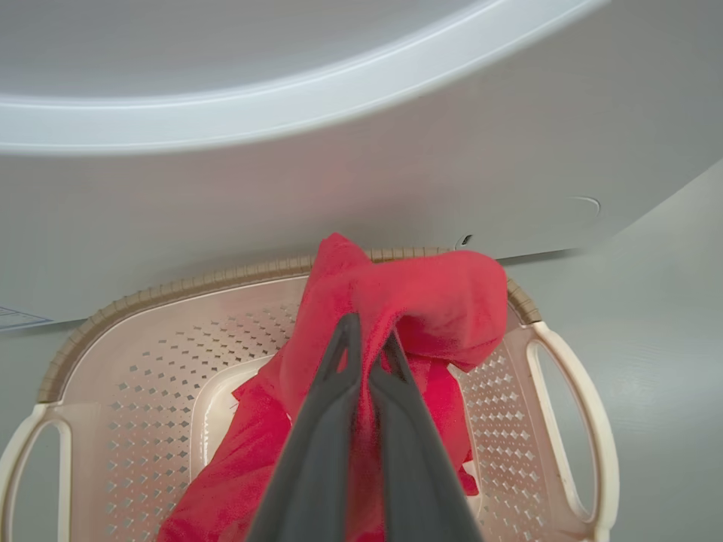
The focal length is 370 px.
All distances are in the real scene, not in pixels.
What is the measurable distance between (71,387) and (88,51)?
181 millimetres

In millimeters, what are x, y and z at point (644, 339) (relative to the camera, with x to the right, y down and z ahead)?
(294, 71, 365)

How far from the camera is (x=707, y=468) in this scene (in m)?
0.33

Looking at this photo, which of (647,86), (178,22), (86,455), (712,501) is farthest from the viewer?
(712,501)

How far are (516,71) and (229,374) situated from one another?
11.09 inches

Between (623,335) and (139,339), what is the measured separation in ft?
1.41

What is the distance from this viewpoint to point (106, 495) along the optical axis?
8.38 inches

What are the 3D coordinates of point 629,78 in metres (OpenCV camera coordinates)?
(0.105, -0.075, 0.140)

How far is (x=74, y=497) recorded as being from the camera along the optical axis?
0.19 metres

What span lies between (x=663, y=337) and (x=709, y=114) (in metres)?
0.30

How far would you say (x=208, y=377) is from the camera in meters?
0.29

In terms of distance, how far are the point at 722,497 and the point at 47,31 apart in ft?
1.90

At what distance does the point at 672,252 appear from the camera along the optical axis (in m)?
0.41

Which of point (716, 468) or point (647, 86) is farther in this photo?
point (716, 468)

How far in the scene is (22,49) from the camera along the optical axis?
10.7cm

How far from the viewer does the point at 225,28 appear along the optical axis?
10.8 cm

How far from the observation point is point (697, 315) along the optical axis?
0.39m

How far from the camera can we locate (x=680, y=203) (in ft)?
1.41

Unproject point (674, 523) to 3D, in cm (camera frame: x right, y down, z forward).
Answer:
(29.4, 23.7, 31.2)

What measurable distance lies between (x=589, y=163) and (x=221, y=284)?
0.726 feet

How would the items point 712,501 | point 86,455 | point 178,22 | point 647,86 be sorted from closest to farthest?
point 178,22
point 647,86
point 86,455
point 712,501

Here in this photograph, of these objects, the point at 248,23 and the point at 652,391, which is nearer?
the point at 248,23
